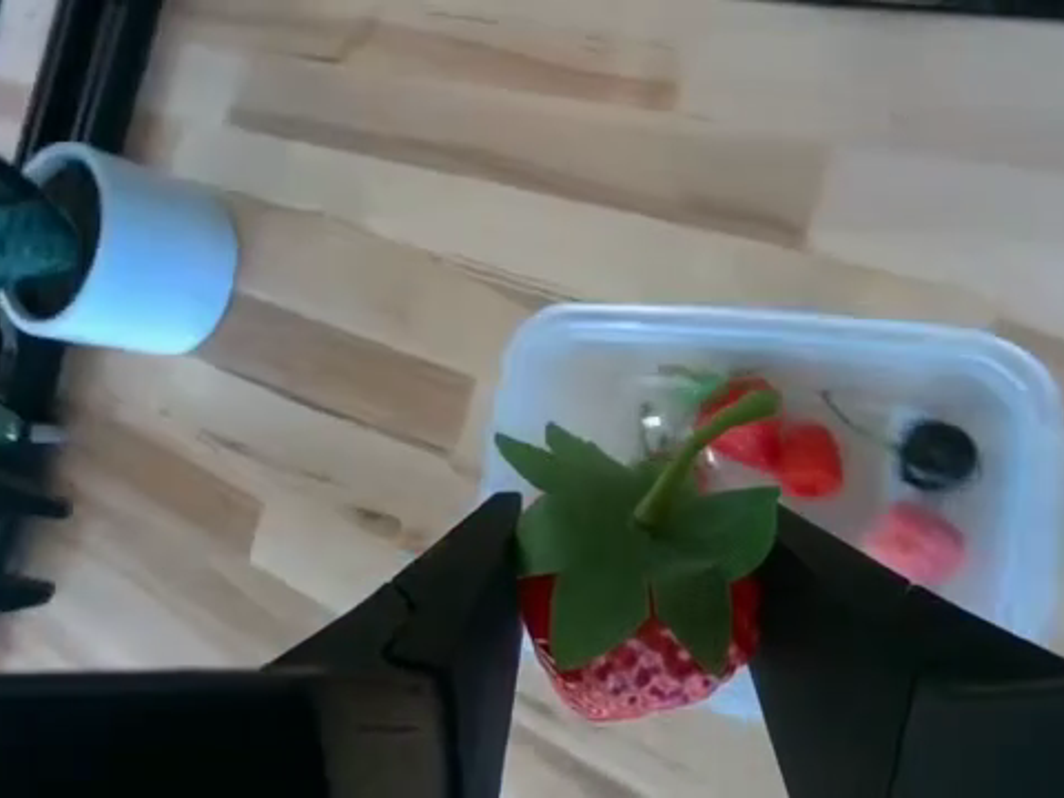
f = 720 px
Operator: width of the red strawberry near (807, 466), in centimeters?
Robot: Best guess: 2.2 cm.
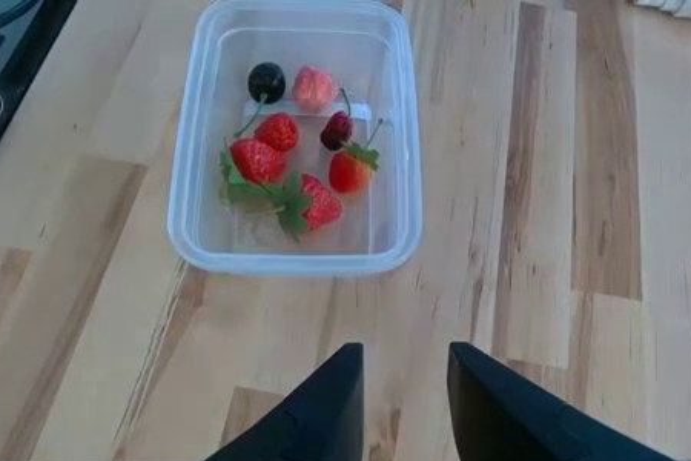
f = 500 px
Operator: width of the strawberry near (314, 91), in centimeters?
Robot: Best guess: 2.6 cm.
